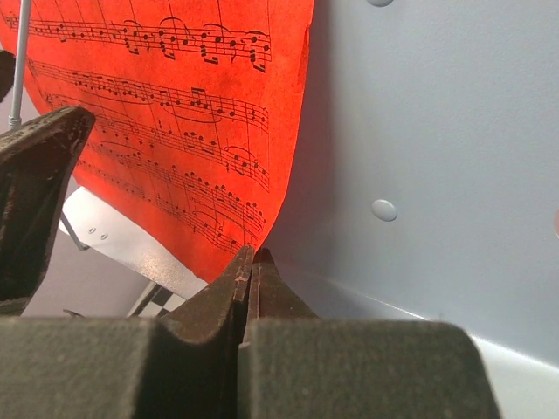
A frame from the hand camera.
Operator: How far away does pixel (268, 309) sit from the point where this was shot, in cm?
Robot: around 8.4 cm
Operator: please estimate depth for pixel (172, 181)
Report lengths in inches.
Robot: around 7.0 in
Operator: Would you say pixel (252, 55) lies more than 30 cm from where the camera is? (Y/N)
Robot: N
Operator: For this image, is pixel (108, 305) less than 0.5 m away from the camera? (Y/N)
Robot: N
